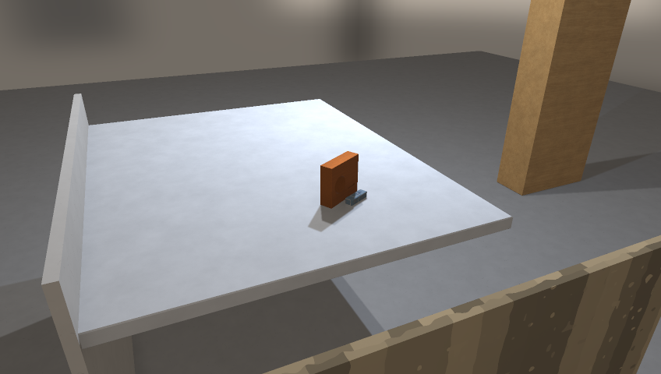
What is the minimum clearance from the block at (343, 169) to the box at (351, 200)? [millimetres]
11 mm
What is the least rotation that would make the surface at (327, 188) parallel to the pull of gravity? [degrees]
0°
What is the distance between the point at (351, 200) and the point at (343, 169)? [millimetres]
70 mm
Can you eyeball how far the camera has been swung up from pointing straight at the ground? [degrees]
64°
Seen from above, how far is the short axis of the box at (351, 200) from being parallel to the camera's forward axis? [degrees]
52°
